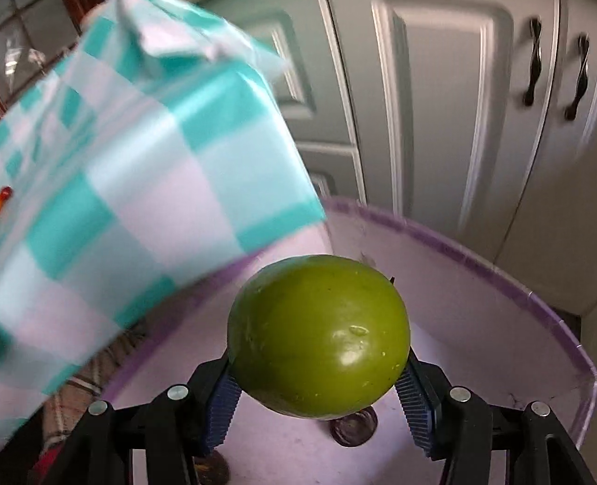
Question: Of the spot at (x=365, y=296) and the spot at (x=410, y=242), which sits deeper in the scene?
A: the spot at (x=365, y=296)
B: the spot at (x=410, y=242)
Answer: B: the spot at (x=410, y=242)

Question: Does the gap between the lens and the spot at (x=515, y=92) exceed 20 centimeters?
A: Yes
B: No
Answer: A: Yes

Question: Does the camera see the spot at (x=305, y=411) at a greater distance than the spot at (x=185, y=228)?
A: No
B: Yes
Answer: A: No

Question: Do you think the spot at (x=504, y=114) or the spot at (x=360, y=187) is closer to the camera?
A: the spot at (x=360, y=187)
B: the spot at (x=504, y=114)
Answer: B: the spot at (x=504, y=114)

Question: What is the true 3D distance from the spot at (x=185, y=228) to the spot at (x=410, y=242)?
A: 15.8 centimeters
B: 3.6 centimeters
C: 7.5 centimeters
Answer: A: 15.8 centimeters

